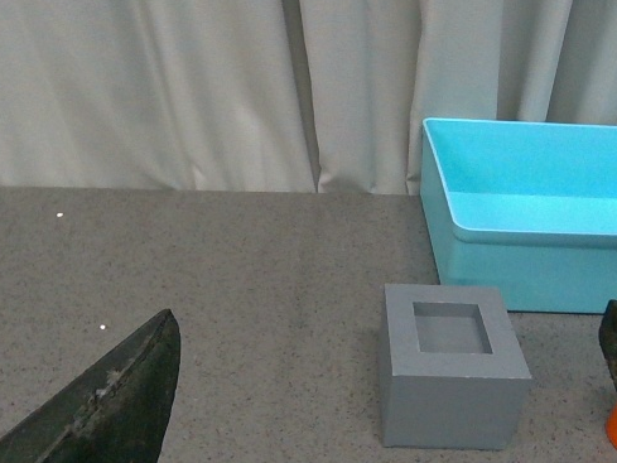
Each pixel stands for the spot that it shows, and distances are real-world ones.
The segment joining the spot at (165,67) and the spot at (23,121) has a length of 20.0 centimetres.
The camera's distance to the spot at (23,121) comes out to 62.7 centimetres.
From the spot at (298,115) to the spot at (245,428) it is 36.7 centimetres.
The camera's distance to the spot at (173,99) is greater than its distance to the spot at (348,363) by 16.6 centimetres.
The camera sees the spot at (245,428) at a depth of 38.0 centimetres.
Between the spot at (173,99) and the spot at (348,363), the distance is 36.9 centimetres.
